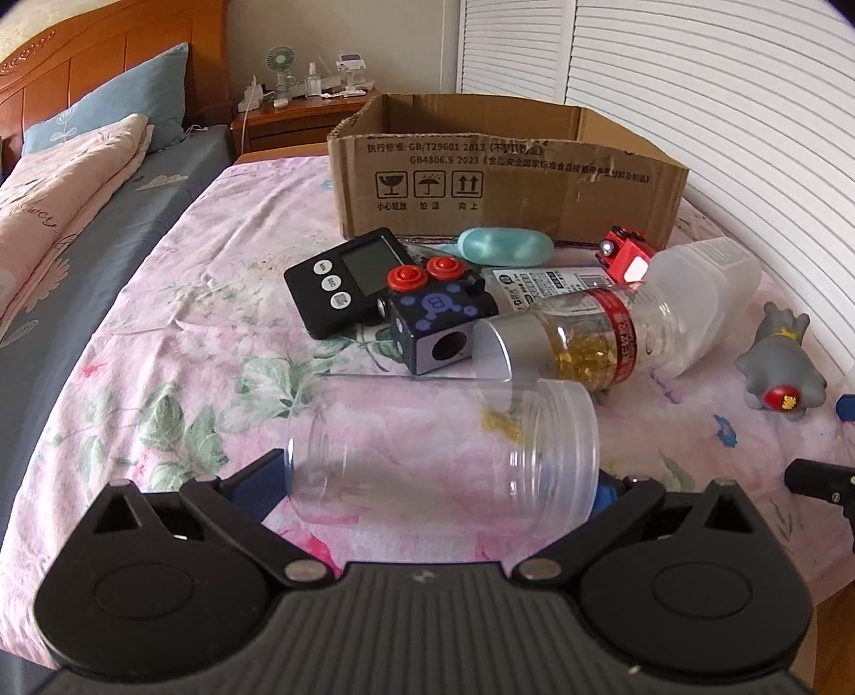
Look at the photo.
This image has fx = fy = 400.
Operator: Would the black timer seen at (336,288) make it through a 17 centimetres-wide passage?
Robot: Yes
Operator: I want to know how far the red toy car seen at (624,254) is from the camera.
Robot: ~21.9 centimetres
